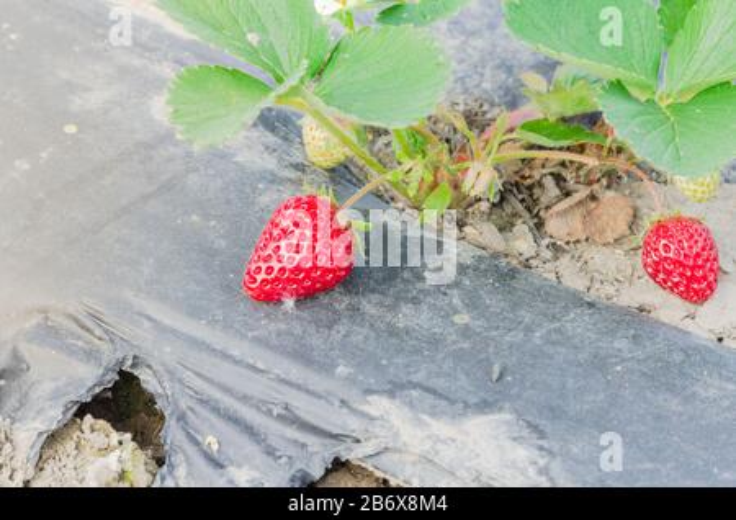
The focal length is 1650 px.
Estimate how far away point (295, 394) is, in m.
0.573
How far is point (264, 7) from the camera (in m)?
0.572
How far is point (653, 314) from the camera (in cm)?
63.2
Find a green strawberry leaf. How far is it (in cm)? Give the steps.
Position in the image: (385, 76)
Endpoints: (314, 87), (448, 69)
Apparent size = √((448 − 314)² + (87 − 69)²) = 135 px
Real size ≈ 4.6 cm
Distance = focal length × real size ÷ apparent size = 1650 × 4.6 ÷ 135 = 56.2 cm
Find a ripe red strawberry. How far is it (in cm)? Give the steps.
Position in the image: (300, 252)
Endpoints: (254, 298), (336, 216)
Apparent size = √((336 − 254)² + (298 − 216)²) = 116 px
Real size ≈ 4.1 cm
Distance = focal length × real size ÷ apparent size = 1650 × 4.1 ÷ 116 = 58.3 cm
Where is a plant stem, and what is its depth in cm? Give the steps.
Position in the image: (547, 156)
Endpoints: (496, 156), (599, 161)
Apparent size = √((599 − 496)² + (161 − 156)²) = 103 px
Real size ≈ 3.9 cm
Distance = focal length × real size ÷ apparent size = 1650 × 3.9 ÷ 103 = 62.5 cm
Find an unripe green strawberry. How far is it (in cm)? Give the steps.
Position in the image: (323, 146)
Endpoints: (303, 123), (339, 164)
Apparent size = √((339 − 303)² + (164 − 123)²) = 55 px
Real size ≈ 2.2 cm
Distance = focal length × real size ÷ apparent size = 1650 × 2.2 ÷ 55 = 66.0 cm
